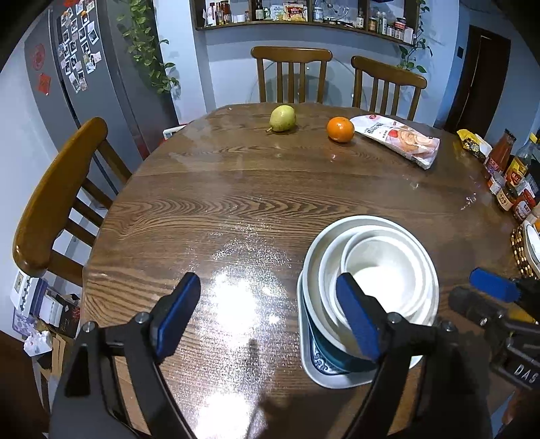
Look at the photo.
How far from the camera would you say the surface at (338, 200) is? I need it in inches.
12.2 inches
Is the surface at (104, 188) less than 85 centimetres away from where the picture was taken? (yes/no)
no
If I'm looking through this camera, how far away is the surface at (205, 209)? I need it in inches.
12.0 inches
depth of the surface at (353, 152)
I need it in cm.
38.8 centimetres
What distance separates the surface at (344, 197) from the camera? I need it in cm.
31.3 centimetres
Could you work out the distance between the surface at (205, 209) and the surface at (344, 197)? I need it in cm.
21.7 centimetres
